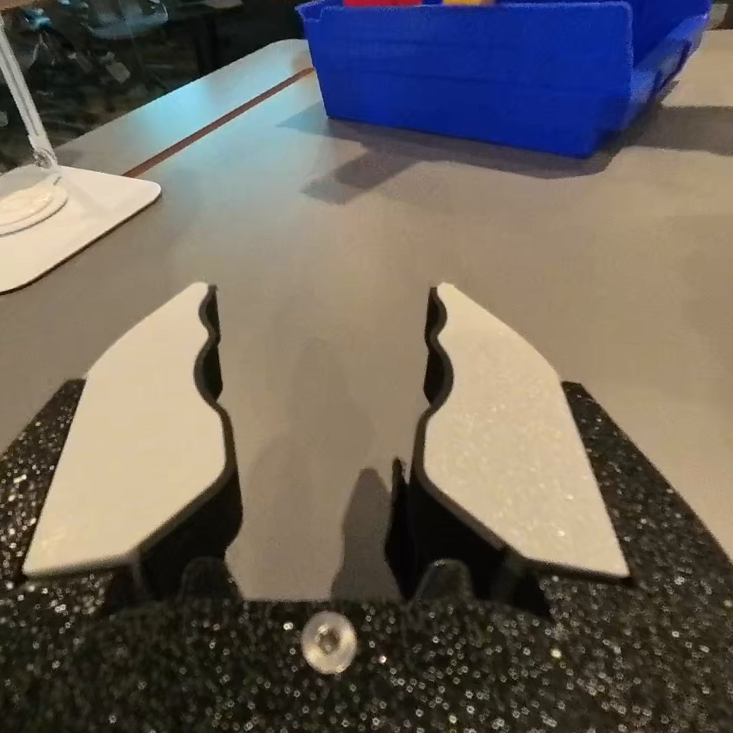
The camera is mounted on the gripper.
The grey table near (668, 304) is at a depth of 9.7 inches.
The scene depth at the bin near (489, 71) is 13.4 inches.
The image puts the point at (267, 652) at a depth of 2.0 inches.
The estimated depth of the point at (385, 375) from the camera is 9.0 inches.
Between the point at (43, 290) and the point at (697, 381), the one more in the foreground is the point at (697, 381).
